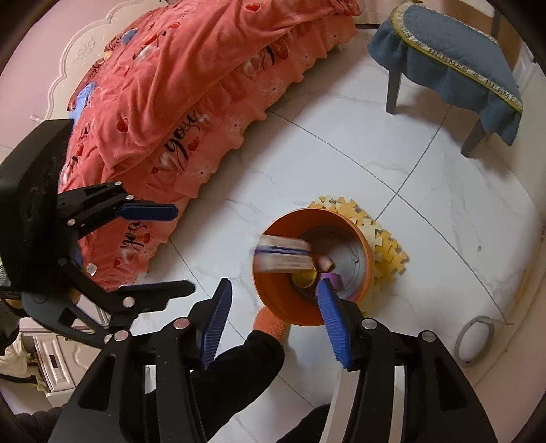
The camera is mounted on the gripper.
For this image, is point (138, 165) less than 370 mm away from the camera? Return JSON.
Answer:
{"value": false}
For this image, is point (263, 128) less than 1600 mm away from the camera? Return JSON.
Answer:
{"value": true}
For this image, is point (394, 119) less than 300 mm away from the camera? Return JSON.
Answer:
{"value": false}
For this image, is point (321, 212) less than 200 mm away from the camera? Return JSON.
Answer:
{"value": false}
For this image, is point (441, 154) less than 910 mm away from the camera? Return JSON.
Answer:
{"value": true}
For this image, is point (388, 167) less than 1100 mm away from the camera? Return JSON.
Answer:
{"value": true}
